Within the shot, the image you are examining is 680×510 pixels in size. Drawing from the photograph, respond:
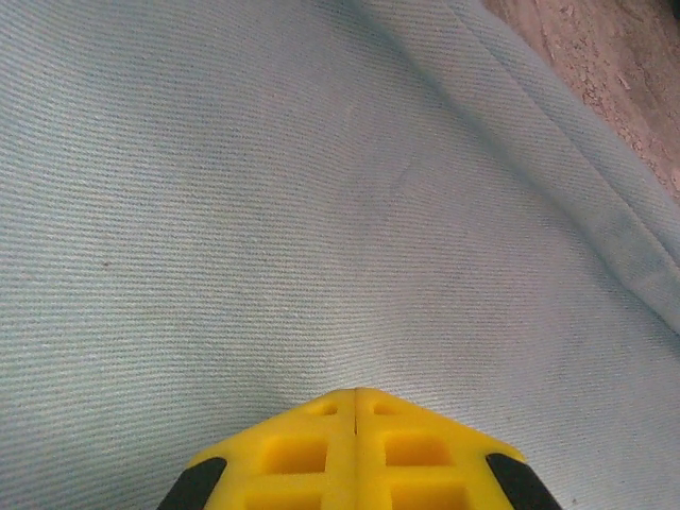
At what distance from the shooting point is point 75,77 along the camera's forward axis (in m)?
0.11

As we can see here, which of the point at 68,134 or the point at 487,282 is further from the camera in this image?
the point at 487,282

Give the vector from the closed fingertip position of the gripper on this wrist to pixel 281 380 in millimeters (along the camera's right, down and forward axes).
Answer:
(-19, 0, 25)

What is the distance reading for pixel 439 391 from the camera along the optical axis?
136 mm

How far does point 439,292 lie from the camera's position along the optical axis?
0.460 ft

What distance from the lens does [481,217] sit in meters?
0.15

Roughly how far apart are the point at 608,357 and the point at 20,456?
0.635 ft

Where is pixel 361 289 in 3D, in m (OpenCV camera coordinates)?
(0.005, 0.011, 0.130)

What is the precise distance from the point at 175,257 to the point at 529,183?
13.0cm

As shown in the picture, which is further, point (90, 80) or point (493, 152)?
point (493, 152)

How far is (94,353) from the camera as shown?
4.02 inches

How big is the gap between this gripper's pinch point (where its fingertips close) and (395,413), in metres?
0.02

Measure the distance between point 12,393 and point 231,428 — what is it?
0.168 ft

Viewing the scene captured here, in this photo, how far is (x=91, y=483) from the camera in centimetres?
9.9

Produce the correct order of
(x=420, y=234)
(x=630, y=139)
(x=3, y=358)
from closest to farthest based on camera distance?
(x=3, y=358)
(x=420, y=234)
(x=630, y=139)

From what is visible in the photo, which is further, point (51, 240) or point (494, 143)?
point (494, 143)

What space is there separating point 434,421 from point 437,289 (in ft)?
0.23

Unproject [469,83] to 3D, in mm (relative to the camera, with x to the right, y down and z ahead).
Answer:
(43, -60, 145)

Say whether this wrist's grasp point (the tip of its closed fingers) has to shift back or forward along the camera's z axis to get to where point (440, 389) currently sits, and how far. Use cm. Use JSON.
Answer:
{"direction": "forward", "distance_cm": 4.3}

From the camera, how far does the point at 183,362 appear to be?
4.30 inches

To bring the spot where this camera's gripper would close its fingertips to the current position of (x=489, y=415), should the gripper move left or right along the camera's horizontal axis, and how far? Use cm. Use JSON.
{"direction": "right", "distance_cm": 4.8}

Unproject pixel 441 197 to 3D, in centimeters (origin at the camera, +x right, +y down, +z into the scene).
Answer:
(3.3, -2.0, 14.5)

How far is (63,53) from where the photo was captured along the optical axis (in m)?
0.11

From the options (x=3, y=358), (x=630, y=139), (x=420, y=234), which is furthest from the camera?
(x=630, y=139)

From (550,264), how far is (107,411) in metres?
0.15

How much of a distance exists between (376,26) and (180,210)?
3.58 inches

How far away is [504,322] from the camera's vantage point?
5.85 inches
